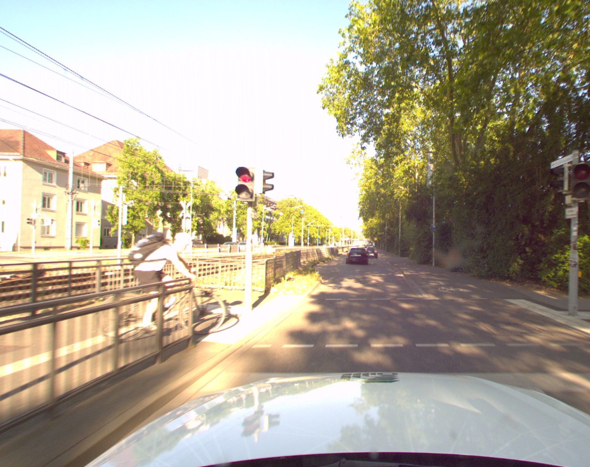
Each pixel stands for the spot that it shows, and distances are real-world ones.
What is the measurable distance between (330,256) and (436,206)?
13.3m

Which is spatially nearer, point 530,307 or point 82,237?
point 530,307

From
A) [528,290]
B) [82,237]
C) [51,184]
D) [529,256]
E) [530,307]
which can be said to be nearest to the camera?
[530,307]

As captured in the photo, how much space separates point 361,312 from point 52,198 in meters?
50.2

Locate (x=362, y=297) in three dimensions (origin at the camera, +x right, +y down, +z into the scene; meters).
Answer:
(2.05, 1.88, 10.11)

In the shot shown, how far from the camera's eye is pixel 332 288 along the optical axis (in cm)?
1283

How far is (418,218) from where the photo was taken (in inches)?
1167

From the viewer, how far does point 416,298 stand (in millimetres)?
9367

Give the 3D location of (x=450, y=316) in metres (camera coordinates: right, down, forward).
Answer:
(3.34, 1.75, 6.95)

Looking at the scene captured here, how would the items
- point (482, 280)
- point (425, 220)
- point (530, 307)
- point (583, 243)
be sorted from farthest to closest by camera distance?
point (425, 220) > point (482, 280) > point (583, 243) > point (530, 307)

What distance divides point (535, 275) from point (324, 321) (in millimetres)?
8905

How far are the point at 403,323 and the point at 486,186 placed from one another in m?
9.44

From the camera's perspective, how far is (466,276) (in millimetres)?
15049

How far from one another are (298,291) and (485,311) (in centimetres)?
573

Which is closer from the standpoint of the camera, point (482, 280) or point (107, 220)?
point (482, 280)

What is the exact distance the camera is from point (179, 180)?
64.1m

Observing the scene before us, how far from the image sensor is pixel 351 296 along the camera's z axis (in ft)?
34.4

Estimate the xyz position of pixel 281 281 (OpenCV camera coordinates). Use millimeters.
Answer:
(-382, 1825, 13824)

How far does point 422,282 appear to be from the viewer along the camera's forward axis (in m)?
12.5

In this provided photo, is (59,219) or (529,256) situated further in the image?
(59,219)

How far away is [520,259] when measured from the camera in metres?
11.3

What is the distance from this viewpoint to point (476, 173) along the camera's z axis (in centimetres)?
1354

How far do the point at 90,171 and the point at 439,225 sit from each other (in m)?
48.5
